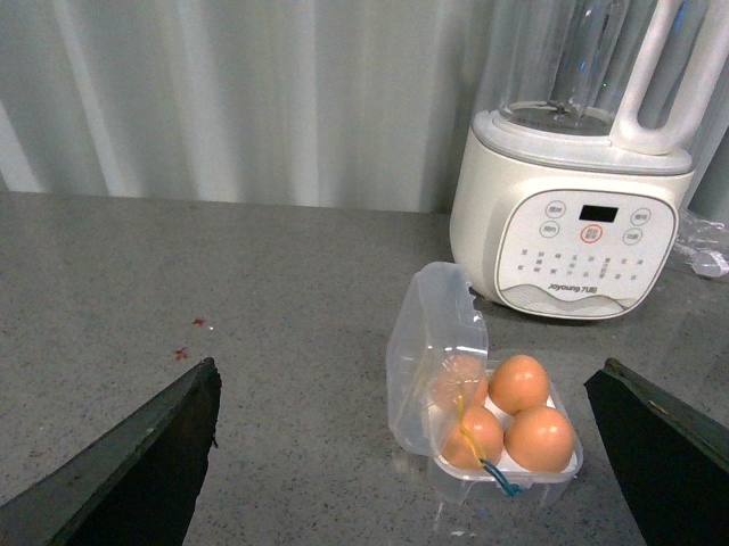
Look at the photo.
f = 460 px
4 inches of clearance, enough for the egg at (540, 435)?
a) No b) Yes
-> b
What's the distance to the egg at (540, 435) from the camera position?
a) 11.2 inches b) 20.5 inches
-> a
